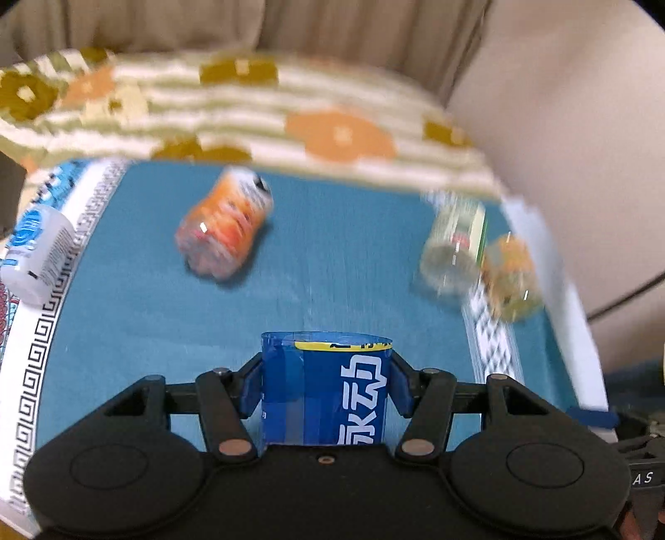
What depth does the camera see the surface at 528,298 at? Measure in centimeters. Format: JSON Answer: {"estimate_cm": 26.9}
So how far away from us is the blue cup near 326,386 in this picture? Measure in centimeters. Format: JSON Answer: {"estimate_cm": 11.7}
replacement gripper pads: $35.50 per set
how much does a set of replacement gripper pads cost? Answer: a set costs $35.50.
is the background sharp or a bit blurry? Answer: a bit blurry
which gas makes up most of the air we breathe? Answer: nitrogen
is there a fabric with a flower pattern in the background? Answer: yes, there's a striped fabric with flowers on it at the back.
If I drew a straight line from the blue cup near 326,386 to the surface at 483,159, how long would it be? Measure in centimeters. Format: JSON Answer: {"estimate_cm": 90.8}
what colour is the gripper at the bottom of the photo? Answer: black
